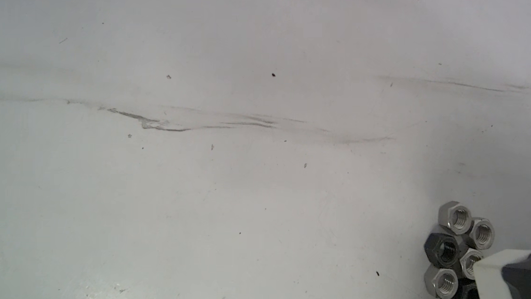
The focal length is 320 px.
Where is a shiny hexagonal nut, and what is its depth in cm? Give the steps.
Pixel: (455, 217)
Opposite edges: (439, 207), (470, 228)
Size in the image = sqrt((470 - 439)^2 + (228 - 207)^2) = 37 px
Real size ≈ 3.0 cm
Depth = focal length * real size / size in the image = 320 * 3.0 / 37 = 25.9 cm
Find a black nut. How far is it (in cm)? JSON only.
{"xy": [442, 247], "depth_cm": 27.1}
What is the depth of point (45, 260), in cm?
20.1
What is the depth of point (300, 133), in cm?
24.5
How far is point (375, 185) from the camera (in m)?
0.259
